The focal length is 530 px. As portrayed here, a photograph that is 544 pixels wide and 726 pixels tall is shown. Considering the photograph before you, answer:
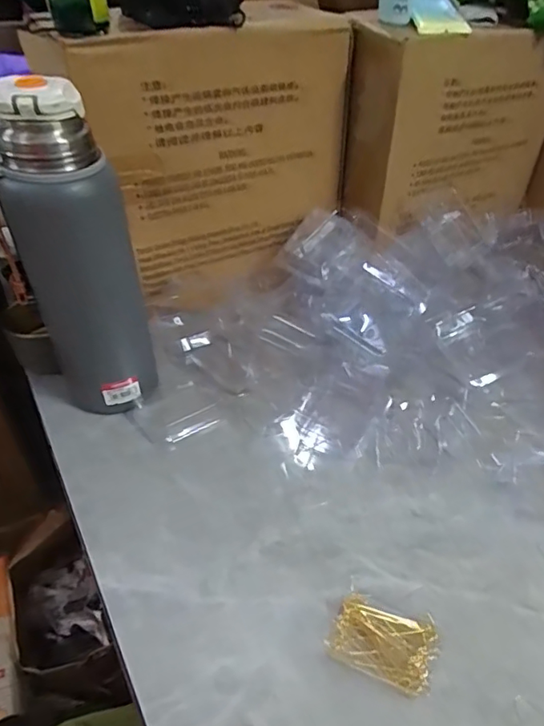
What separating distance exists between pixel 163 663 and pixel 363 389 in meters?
0.302

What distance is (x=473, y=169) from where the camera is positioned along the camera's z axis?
0.665 metres

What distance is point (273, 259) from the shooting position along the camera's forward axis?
639 mm

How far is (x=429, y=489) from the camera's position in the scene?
0.447m

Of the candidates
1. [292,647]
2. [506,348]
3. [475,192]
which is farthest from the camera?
[475,192]

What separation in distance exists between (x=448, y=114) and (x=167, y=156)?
0.305 metres

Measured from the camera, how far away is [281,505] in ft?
1.427

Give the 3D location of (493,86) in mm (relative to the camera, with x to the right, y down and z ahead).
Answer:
(251, -309, 599)

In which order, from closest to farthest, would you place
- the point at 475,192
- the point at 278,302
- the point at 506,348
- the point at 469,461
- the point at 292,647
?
the point at 292,647, the point at 469,461, the point at 506,348, the point at 278,302, the point at 475,192

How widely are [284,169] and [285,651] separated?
19.16 inches

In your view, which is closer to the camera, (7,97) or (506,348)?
(7,97)

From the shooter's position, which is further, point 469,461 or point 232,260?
point 232,260

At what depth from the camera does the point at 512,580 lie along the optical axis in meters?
0.378

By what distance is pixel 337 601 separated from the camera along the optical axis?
0.365 m

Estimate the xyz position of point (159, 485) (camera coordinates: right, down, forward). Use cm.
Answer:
(-9.4, 10.6, 45.7)

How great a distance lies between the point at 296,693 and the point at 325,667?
2.5 centimetres

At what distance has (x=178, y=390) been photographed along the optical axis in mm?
534

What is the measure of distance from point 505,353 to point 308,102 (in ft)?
1.088

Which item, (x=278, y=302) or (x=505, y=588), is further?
(x=278, y=302)

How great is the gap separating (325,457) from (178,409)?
5.92 inches

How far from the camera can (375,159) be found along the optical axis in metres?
0.598

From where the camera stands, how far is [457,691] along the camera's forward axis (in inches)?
12.69

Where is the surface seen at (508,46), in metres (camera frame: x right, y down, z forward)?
(0.258, -0.341, 0.580)
